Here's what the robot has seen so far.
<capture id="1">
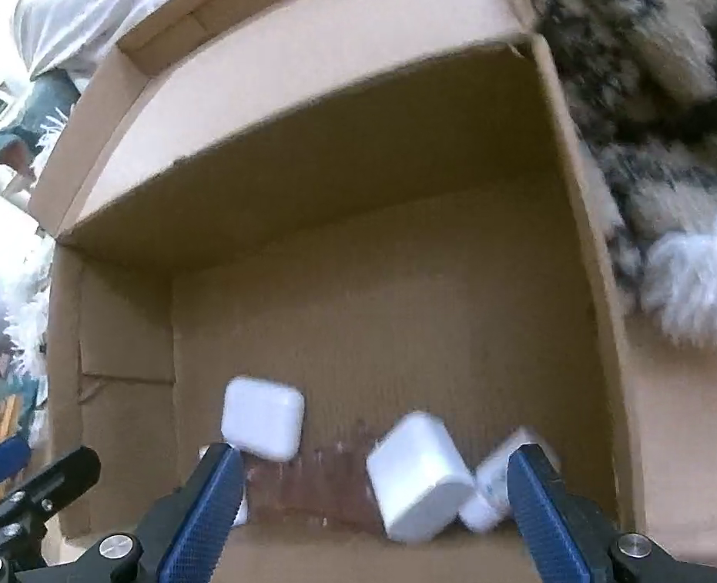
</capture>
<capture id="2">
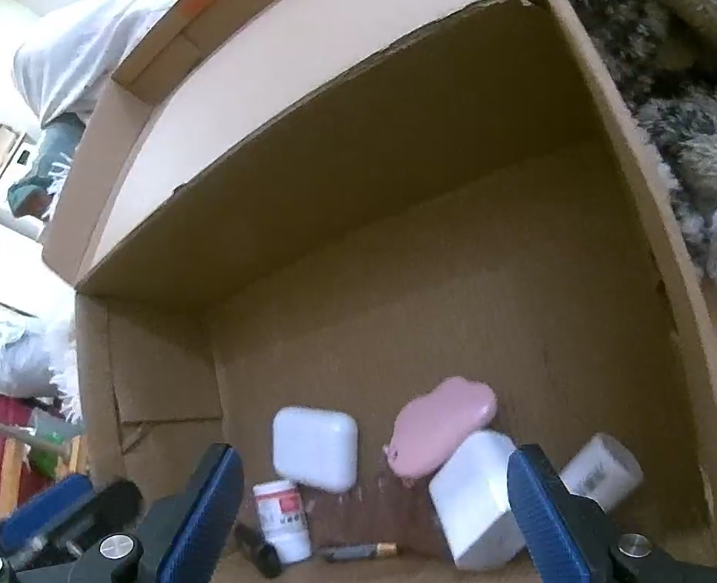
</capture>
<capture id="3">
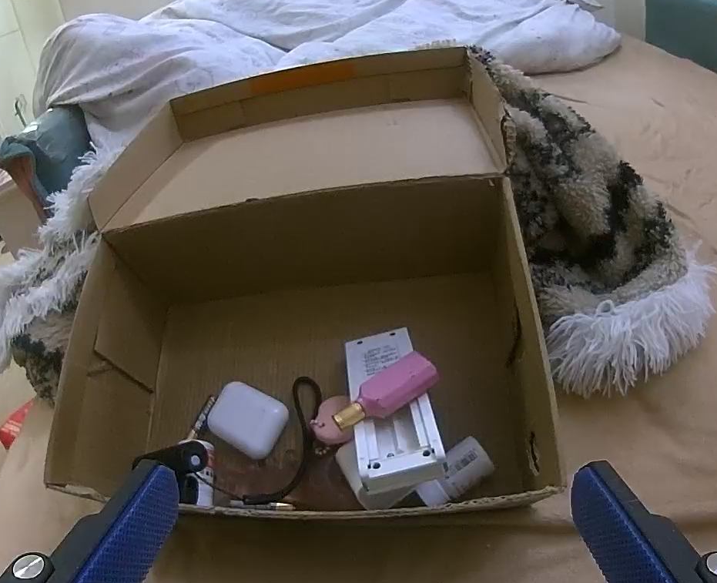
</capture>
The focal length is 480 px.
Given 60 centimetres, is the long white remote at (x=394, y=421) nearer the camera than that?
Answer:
yes
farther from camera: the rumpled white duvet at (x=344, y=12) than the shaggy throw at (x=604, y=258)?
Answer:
yes
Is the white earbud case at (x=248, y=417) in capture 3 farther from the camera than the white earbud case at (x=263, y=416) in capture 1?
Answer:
yes
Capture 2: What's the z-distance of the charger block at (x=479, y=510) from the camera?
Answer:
about 15.8 centimetres
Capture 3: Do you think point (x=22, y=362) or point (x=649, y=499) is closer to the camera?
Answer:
point (x=649, y=499)
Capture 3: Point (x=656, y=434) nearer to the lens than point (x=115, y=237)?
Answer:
yes
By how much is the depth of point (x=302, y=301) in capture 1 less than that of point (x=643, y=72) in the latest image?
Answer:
63.8 centimetres
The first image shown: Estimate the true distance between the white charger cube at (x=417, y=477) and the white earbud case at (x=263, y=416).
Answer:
about 10.3 centimetres
